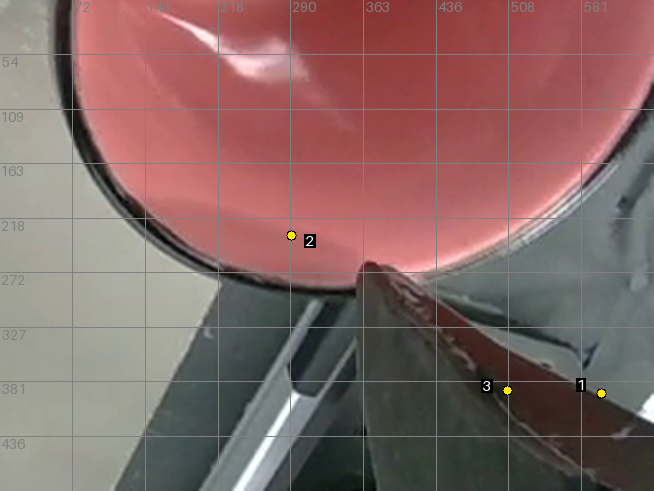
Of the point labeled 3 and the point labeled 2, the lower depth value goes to the point labeled 3.
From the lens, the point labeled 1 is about fourteen inches away.
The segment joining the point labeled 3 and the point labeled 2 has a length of two inches.
